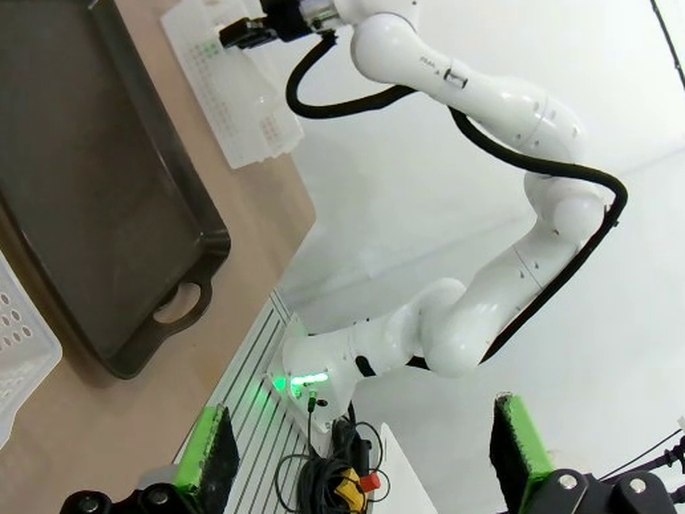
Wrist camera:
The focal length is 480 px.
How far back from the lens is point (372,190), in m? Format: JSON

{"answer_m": 1.691}

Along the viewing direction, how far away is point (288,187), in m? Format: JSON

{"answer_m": 0.946}

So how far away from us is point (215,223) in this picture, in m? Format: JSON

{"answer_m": 0.578}

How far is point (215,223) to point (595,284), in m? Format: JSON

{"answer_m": 1.496}

